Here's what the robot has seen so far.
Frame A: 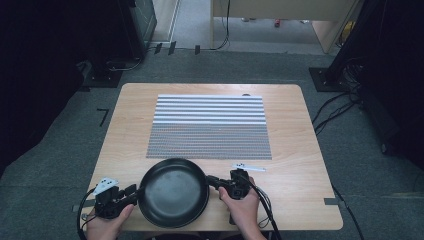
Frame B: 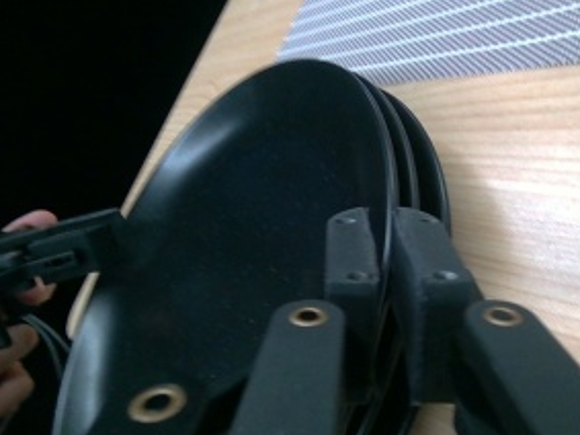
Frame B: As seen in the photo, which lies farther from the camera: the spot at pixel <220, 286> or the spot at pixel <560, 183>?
spot at pixel <220, 286>
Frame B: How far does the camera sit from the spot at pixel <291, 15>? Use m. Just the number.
0.344
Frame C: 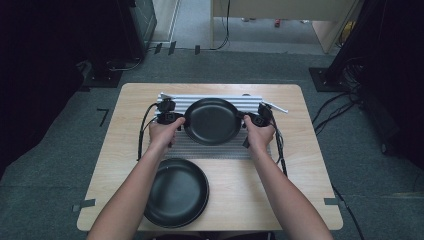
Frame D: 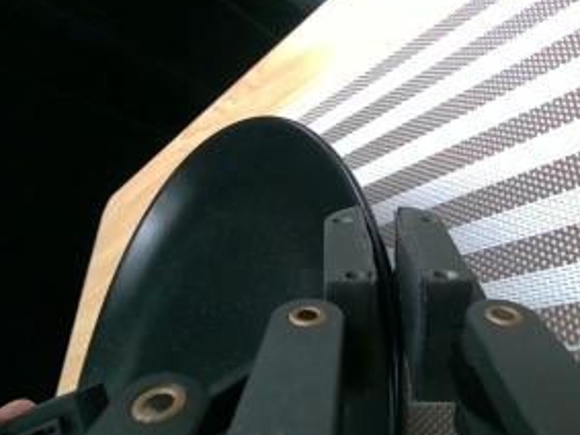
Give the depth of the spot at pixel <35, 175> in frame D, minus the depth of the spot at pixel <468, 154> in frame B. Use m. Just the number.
0.992
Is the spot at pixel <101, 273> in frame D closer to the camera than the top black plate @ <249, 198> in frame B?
No
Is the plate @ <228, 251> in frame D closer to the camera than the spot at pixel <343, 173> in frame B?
No
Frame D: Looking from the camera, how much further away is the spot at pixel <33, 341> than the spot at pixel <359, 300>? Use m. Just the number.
1.020
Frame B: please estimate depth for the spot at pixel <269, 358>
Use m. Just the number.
0.063
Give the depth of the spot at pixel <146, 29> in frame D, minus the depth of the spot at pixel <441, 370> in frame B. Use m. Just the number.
1.097
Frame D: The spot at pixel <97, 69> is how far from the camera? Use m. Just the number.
1.239
